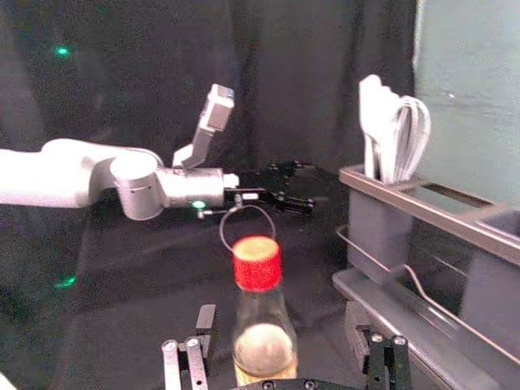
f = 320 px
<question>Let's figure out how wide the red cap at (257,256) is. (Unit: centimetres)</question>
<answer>It's about 2.8 cm across.</answer>
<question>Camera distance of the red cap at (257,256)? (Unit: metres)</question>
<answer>Roughly 0.191 m from the viewpoint.</answer>
